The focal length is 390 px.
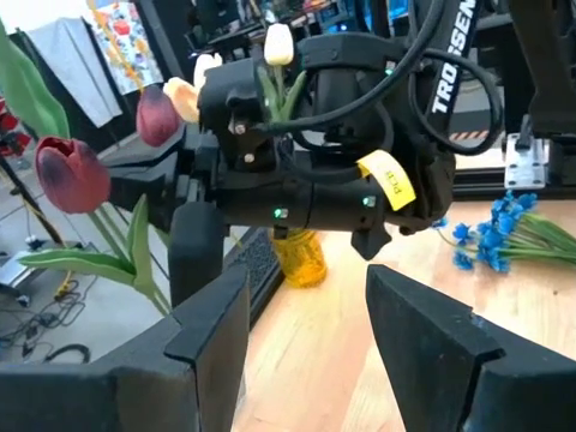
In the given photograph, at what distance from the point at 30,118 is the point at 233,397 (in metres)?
0.195

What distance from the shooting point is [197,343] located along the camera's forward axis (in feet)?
0.204

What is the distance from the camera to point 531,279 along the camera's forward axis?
456mm

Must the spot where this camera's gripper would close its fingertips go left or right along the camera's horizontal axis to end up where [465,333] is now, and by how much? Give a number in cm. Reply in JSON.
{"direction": "right", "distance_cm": 2.3}

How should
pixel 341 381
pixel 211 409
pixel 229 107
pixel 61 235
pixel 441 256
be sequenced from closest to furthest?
1. pixel 211 409
2. pixel 229 107
3. pixel 341 381
4. pixel 441 256
5. pixel 61 235

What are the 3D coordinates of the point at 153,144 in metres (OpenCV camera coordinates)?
(-0.105, -0.055, 0.299)

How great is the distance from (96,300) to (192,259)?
2.395 m

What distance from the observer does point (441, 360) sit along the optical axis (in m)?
0.070

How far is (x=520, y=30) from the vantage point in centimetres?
41.3

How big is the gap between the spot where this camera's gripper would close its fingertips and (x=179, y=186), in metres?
0.155

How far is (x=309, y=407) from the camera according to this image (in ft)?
1.292

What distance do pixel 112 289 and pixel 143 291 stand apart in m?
2.288

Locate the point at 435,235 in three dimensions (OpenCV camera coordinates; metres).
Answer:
(0.213, 0.029, 0.572)

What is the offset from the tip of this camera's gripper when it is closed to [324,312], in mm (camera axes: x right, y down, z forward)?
(40, 105, 393)

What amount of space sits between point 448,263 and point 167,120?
1.305ft

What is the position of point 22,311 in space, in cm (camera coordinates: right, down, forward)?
(-168.7, 60.5, 238.7)

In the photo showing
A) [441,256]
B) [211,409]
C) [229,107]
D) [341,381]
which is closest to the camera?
[211,409]

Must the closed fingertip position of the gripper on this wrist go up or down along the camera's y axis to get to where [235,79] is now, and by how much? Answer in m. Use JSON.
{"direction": "up", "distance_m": 0.097}

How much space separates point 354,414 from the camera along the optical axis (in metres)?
0.375

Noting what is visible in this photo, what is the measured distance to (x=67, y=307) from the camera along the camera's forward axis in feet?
7.503

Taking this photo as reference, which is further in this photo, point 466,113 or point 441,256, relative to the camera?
point 466,113

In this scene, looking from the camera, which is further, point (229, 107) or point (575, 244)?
point (575, 244)

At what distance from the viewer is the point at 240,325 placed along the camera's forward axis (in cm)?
8.6

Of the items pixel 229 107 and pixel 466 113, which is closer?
pixel 229 107

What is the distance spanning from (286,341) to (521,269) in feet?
0.976

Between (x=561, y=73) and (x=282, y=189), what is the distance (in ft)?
1.282

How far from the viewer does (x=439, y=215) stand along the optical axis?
299 millimetres
